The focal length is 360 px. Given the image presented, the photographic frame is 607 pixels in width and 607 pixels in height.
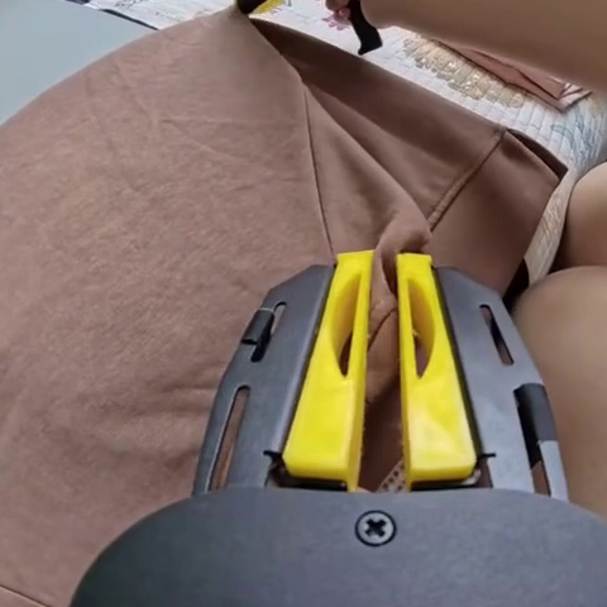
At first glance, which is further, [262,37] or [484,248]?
[262,37]

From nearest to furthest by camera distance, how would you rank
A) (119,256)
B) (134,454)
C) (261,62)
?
1. (134,454)
2. (119,256)
3. (261,62)

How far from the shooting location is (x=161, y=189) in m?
0.305

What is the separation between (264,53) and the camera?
0.389 m

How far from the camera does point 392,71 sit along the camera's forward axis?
42.5cm

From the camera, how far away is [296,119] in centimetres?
33.7

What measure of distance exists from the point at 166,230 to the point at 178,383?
126mm

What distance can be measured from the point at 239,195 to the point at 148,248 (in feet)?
0.290

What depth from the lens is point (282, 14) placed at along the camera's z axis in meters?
0.516

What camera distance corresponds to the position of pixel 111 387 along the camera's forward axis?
229 mm

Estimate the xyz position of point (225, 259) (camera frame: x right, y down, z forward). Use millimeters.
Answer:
(-60, -32, 273)

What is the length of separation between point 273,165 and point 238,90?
13.8 cm

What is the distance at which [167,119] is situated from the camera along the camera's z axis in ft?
1.132

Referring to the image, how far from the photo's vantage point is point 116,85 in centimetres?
35.9

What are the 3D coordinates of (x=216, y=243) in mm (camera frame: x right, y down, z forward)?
(-70, -46, 280)

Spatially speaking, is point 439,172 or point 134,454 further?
point 439,172

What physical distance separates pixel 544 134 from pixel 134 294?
52.7 cm

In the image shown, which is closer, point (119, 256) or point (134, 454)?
point (134, 454)

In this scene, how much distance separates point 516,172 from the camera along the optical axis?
1.040ft

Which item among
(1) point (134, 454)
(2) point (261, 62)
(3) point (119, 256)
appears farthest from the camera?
(2) point (261, 62)

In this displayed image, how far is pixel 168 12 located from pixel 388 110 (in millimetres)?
547

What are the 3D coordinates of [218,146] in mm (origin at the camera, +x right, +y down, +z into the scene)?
(-89, -149, 327)

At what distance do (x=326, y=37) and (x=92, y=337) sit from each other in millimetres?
531
